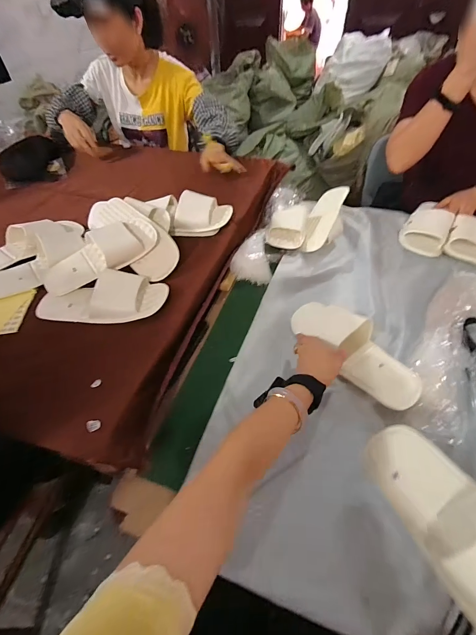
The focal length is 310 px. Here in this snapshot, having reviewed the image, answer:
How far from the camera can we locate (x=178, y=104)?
110.5 cm

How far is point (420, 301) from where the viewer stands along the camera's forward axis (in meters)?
0.688

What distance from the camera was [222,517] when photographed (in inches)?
10.41

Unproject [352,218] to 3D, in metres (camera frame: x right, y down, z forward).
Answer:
(0.336, -0.291, 0.912)

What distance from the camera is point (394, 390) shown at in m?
0.546

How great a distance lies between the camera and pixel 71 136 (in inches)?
37.48

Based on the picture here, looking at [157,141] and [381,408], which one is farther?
[157,141]

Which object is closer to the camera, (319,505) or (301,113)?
(319,505)

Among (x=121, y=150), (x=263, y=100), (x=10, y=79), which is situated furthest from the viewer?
(x=263, y=100)

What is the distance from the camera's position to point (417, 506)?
371mm

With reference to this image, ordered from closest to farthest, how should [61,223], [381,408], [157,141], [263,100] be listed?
[381,408] → [61,223] → [157,141] → [263,100]

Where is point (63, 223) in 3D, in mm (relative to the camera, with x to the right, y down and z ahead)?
(-393, -213, 702)

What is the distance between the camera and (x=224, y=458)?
30.0cm

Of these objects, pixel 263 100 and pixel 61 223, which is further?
pixel 263 100

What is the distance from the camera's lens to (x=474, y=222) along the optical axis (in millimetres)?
808

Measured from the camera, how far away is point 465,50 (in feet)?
2.405

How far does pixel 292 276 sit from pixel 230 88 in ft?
6.182

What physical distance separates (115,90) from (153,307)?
1.013 m

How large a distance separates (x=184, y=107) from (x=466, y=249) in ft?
3.351

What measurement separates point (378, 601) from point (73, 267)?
0.686 metres

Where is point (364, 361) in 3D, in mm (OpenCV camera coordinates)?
(236, 82, 582)

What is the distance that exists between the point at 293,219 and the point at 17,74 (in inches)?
86.68

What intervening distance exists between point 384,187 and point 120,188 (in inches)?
40.92
